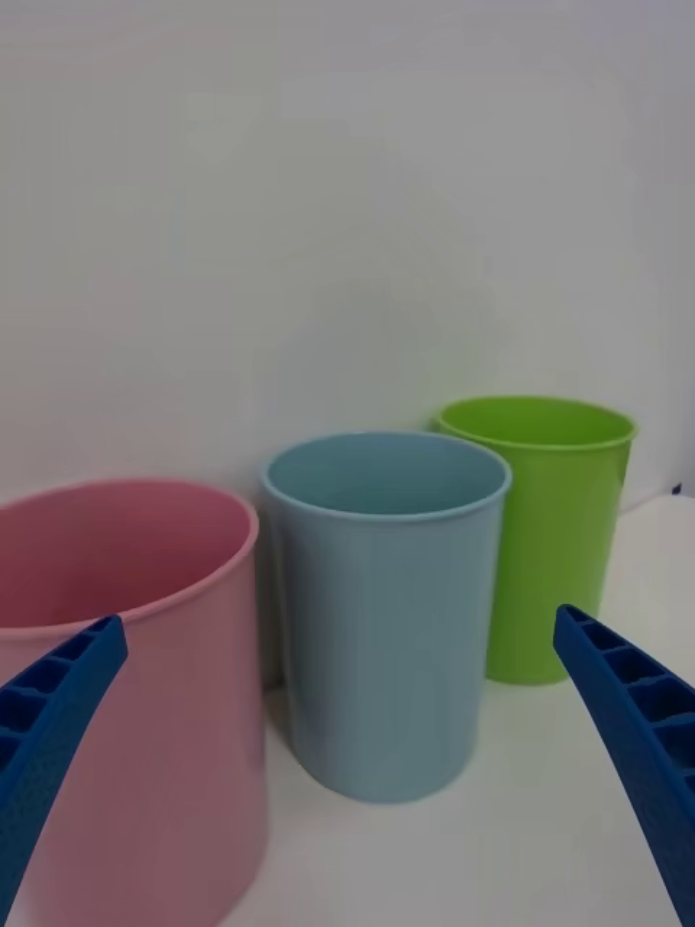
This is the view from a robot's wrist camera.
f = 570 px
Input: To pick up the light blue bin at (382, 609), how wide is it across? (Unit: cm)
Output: Approx. 14.4 cm
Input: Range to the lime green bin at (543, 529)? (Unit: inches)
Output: Approx. 17.4 in
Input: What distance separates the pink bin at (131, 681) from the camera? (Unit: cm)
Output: Approx. 24.5 cm
